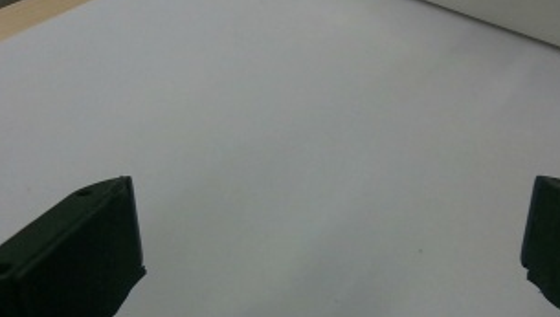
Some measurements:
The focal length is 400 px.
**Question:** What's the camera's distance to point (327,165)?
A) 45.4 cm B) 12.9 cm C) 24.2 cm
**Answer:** C

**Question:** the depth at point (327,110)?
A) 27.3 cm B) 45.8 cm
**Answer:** A

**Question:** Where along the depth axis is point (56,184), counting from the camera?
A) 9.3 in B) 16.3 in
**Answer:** A

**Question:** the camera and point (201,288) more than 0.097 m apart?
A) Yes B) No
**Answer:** A

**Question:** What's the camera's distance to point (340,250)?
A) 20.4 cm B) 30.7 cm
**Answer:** A

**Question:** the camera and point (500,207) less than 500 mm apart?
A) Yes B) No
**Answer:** A

